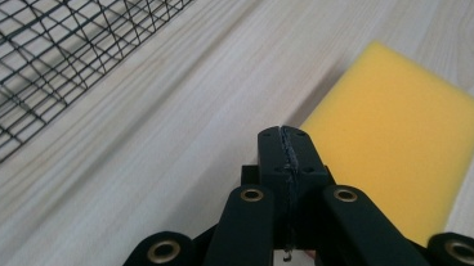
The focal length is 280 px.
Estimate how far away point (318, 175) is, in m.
0.077
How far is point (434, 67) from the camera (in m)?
0.189
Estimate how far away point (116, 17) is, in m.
0.180
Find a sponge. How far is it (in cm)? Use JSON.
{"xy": [401, 136], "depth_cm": 13.6}
